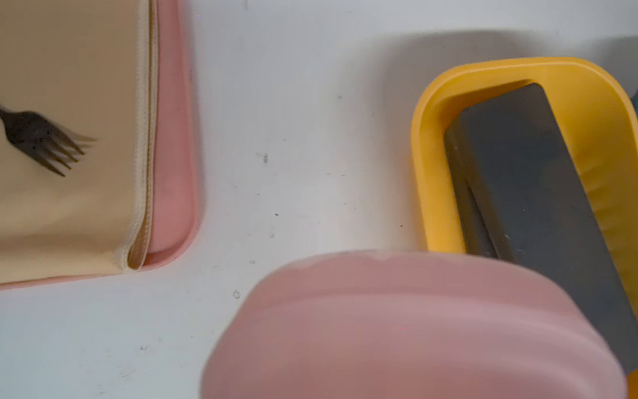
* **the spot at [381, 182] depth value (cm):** 30
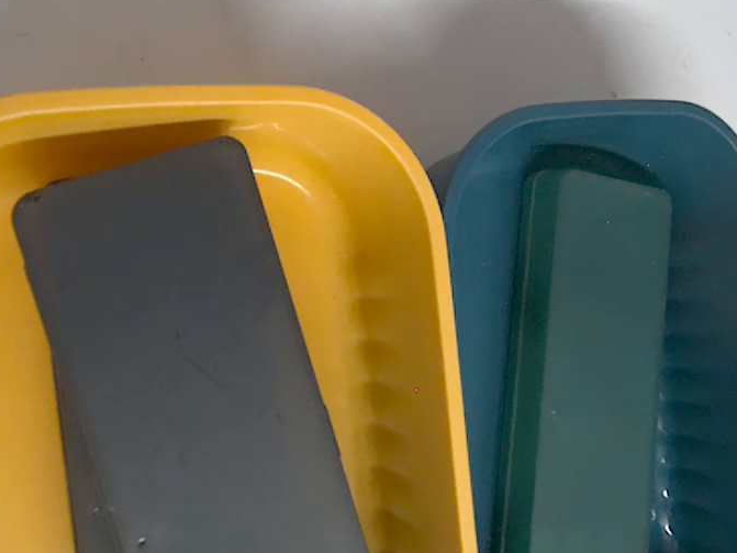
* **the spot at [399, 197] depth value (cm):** 25
